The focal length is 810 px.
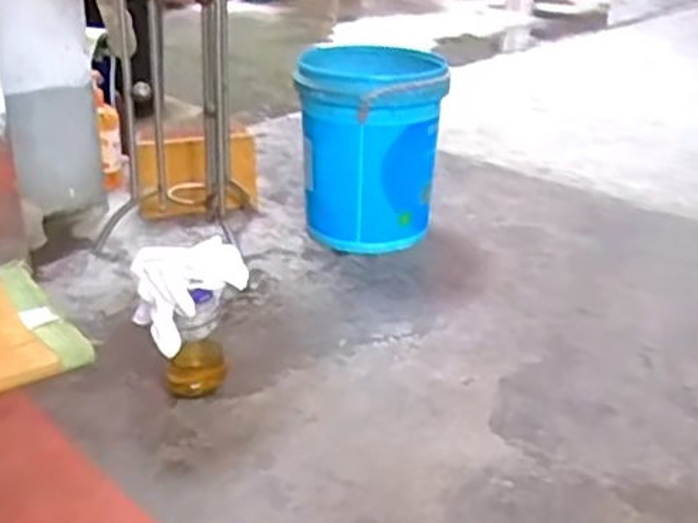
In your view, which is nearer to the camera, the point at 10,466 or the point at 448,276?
the point at 10,466

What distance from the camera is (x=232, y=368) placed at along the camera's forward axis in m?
1.25

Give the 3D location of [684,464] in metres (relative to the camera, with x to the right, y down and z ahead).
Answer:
(0.448, 0.270, 1.074)

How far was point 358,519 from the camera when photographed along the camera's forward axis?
3.216 feet

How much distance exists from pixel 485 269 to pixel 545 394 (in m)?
0.44

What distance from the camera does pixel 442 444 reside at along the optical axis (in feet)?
3.63

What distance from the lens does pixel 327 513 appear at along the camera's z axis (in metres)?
0.99

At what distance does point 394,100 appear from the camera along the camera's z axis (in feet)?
4.97

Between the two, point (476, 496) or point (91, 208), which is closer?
point (476, 496)

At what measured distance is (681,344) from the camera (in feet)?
4.51

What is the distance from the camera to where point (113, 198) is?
1904mm

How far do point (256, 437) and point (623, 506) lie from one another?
1.612ft

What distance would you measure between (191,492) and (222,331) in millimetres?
348

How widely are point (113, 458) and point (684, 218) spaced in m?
1.43

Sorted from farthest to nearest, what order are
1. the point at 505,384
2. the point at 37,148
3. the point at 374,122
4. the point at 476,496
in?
the point at 37,148 > the point at 374,122 > the point at 505,384 > the point at 476,496

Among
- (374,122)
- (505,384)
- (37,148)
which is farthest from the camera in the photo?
(37,148)

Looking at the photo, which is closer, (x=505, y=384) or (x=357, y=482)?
(x=357, y=482)

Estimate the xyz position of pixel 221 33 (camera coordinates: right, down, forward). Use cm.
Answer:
(-22.9, -40.9, 144.2)

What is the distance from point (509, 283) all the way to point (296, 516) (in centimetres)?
75.4

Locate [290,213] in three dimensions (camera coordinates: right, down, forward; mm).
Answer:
(-133, -109, 1844)

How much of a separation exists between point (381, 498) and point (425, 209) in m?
0.78

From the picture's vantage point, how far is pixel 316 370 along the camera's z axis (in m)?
1.26

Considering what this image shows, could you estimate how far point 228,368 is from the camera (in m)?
1.24
